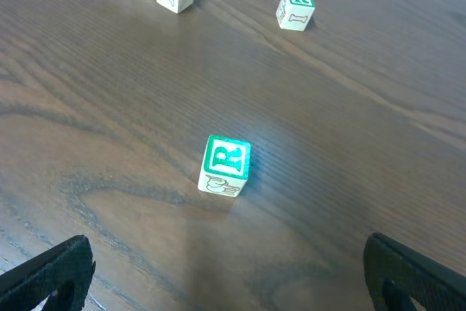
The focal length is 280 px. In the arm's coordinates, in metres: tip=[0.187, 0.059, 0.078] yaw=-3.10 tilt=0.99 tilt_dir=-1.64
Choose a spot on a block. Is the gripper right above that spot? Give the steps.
Block: pixel (227, 156)
Where the gripper would land: (196, 287)
Offset right in the picture ≈ 0.012 m
Offset up in the picture ≈ 0.077 m
Picture right, in the arm's axes = (cos(yaw), sin(yaw)) = (cos(-3.10), sin(-3.10)) = (-0.999, -0.042)
Picture up, in the arm's axes = (-sin(yaw), cos(yaw)) = (0.042, -0.999)
Move = offset right × picture right + offset up × picture up = 0.012 × (-0.999, -0.042) + 0.077 × (0.042, -0.999) = (-0.009, -0.077) m
New position = tip + move = (0.187, 0.059) + (-0.009, -0.077) = (0.178, -0.018) m
Length of the move = √((-0.009)² + (-0.077)²) = 0.078 m
Lined up (within 0.02 m)? 0.078 ≥ 0.02, so no
